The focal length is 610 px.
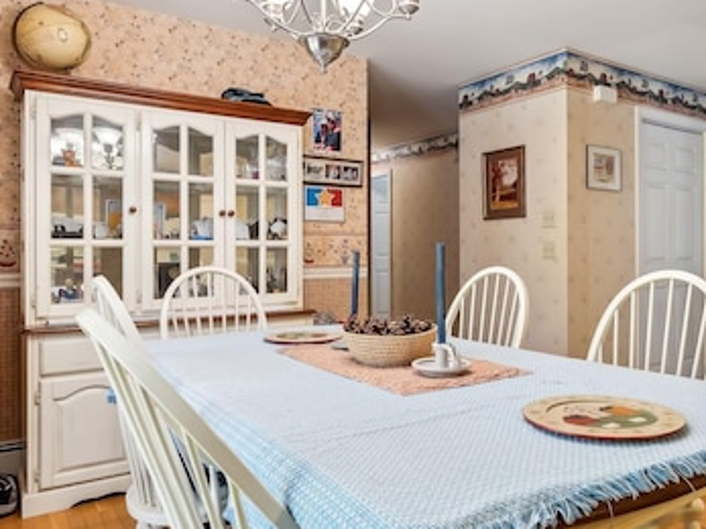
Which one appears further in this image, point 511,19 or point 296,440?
point 511,19

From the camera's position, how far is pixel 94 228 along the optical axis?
2655 millimetres

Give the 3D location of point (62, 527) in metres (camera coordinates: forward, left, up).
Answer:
(2.34, 1.04, -0.96)

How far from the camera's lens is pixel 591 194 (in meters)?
3.50

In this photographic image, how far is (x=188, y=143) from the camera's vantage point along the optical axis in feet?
9.24

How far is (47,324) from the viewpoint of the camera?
255 cm

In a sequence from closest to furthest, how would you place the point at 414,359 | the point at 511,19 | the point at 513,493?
the point at 513,493
the point at 414,359
the point at 511,19

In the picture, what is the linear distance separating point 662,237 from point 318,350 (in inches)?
125

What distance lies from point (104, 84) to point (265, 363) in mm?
1587

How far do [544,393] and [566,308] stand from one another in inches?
92.2

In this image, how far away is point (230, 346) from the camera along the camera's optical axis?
1877 millimetres

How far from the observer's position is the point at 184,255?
9.26 feet

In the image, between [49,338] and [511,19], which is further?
[511,19]

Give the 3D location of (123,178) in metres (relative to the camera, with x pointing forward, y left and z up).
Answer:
(2.69, 0.95, 0.36)

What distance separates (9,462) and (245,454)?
2.31 metres

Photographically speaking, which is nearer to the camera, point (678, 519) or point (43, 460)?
point (678, 519)

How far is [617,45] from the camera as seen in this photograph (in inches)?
130

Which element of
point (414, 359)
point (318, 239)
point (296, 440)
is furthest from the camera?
point (318, 239)

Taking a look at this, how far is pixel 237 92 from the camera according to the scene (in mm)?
3078

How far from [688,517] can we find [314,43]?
1479mm

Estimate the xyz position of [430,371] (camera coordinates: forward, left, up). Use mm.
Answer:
(1340, -178, -239)

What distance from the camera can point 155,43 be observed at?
3.11 metres

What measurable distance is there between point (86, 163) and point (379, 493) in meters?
2.28
